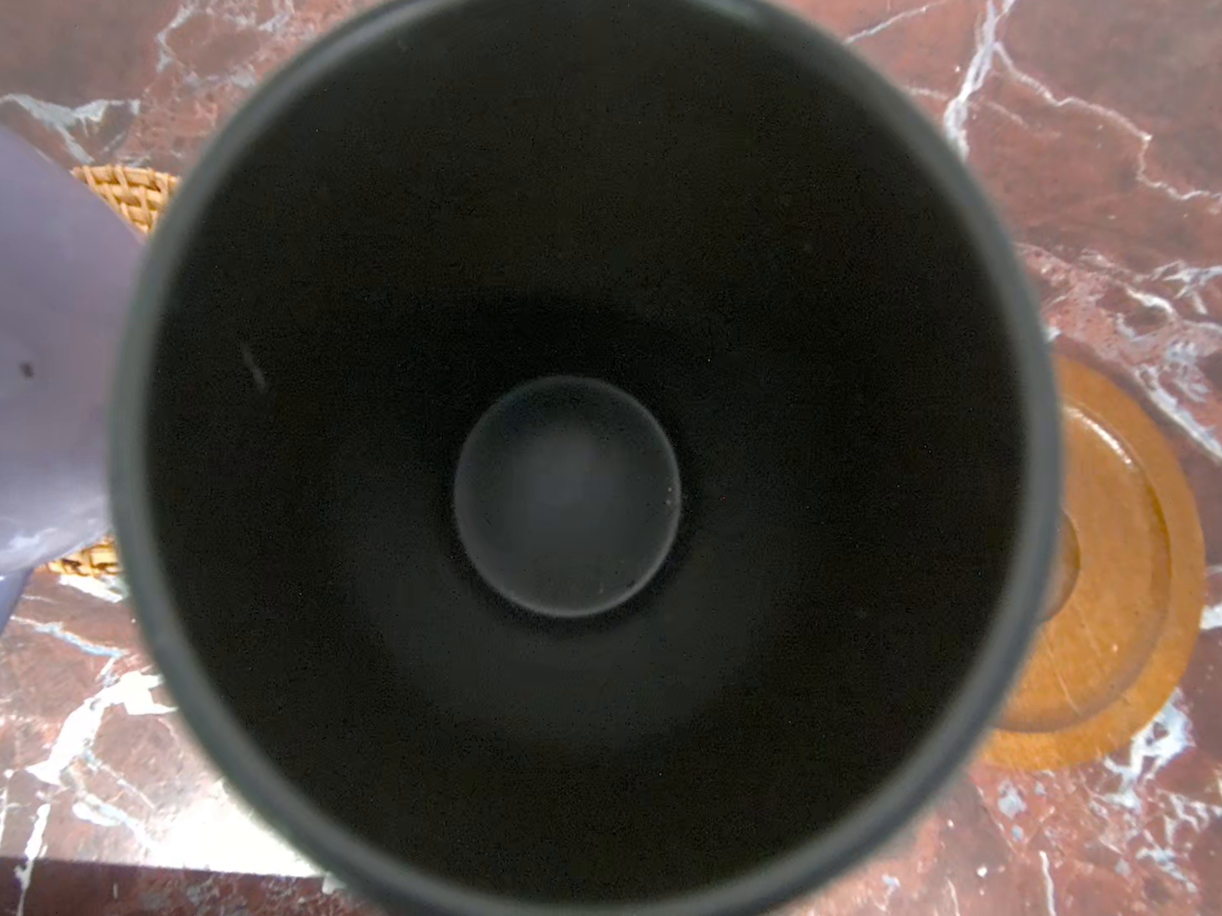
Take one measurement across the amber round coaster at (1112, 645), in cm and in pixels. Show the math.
True span ≈ 9.5 cm
Edges: (1077, 762), (1142, 410)
Span in pixels = √((1142 - 1077)² + (762 - 410)²) = 358 px
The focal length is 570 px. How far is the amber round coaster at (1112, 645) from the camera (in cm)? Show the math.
Depth = focal length · true span / span in pixels = 570 · 9.5 / 358 = 15.1 cm
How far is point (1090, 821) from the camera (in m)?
0.165
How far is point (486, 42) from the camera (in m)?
0.067
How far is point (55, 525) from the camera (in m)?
0.109
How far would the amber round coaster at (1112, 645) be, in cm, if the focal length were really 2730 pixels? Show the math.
Depth = focal length · true span / span in pixels = 2730 · 9.5 / 358 = 72.4 cm
